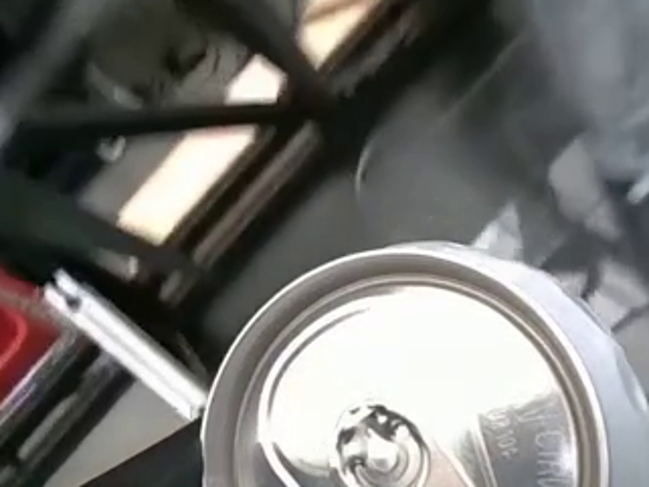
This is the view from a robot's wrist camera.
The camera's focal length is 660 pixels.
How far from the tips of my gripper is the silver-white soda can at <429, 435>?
Around 2.7 cm to the silver-white soda can at <429, 435>.

